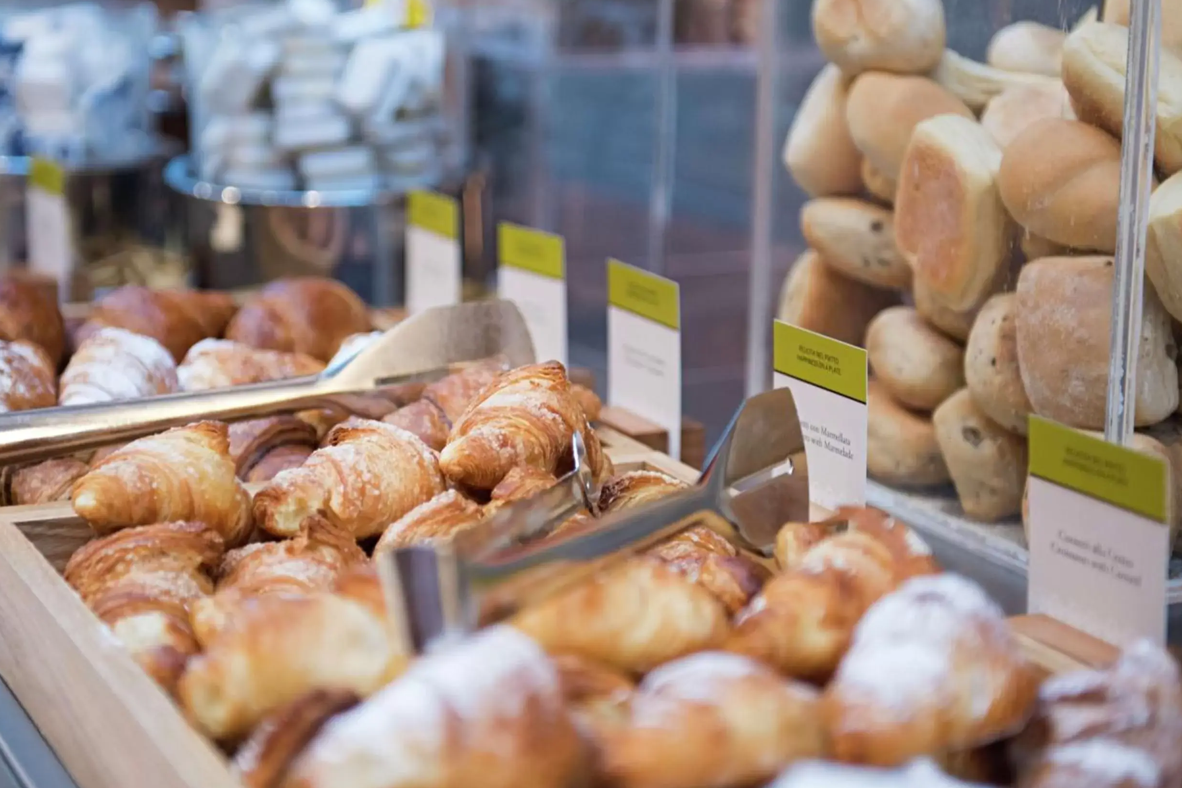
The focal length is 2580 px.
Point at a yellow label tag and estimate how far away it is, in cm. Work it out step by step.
Location: (1099, 468)
Opposite edges: (1029, 439), (1166, 497)
Apparent span = √((1166 − 1029)² + (497 − 439)²) = 149 px
Actual span ≈ 4.9 cm
Depth = focal length × actual span ÷ apparent span = 2580 × 4.9 ÷ 149 = 84.8 cm
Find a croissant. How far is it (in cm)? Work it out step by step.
Location: (709, 731)
Opposite edges: (605, 757), (819, 702)
Apparent span = √((819 − 605)² + (757 − 702)²) = 221 px
Actual span ≈ 6.3 cm
Depth = focal length × actual span ÷ apparent span = 2580 × 6.3 ÷ 221 = 73.5 cm
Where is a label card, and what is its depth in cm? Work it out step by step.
Location: (1096, 535)
Opposite edges: (1073, 431), (1122, 644)
Apparent span = √((1122 − 1073)² + (644 − 431)²) = 219 px
Actual span ≈ 7.3 cm
Depth = focal length × actual span ÷ apparent span = 2580 × 7.3 ÷ 219 = 86.0 cm
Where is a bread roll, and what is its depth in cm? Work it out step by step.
Location: (953, 211)
Opposite edges: (941, 117), (966, 309)
Apparent span = √((966 − 941)² + (309 − 117)²) = 194 px
Actual span ≈ 8.2 cm
Depth = focal length × actual span ÷ apparent span = 2580 × 8.2 ÷ 194 = 109.1 cm
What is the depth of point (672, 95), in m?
1.630
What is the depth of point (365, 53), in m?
1.521
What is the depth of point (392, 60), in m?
1.521
